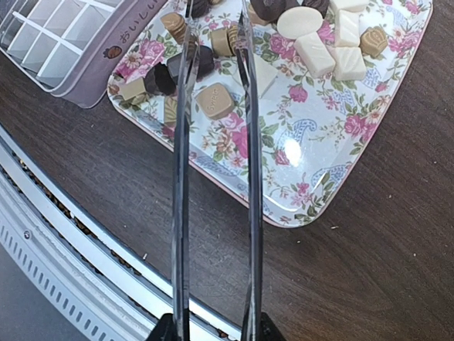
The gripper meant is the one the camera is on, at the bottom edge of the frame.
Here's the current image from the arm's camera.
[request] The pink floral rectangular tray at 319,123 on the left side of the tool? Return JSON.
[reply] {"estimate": false}
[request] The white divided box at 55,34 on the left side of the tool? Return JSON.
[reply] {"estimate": true}
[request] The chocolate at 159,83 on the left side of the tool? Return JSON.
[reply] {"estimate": true}
